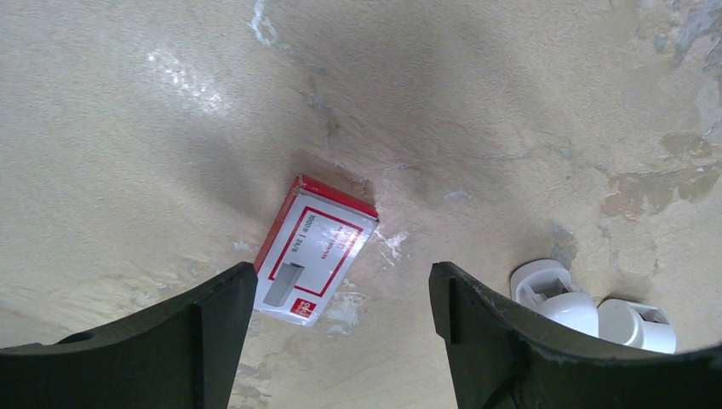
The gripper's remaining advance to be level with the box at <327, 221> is 2 cm.
